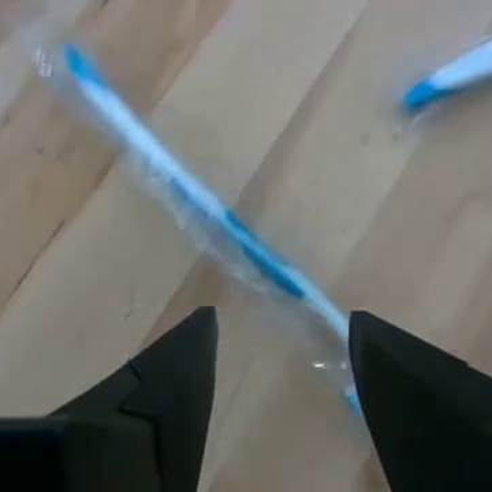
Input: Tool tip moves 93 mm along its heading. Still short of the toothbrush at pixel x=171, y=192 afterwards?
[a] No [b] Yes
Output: a
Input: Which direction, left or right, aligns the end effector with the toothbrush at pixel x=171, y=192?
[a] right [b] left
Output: b
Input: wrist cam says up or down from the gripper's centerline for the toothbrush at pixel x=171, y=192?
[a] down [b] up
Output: b
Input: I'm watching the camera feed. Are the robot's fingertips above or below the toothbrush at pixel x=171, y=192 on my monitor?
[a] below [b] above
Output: a
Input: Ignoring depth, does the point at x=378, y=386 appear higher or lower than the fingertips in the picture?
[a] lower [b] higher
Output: a
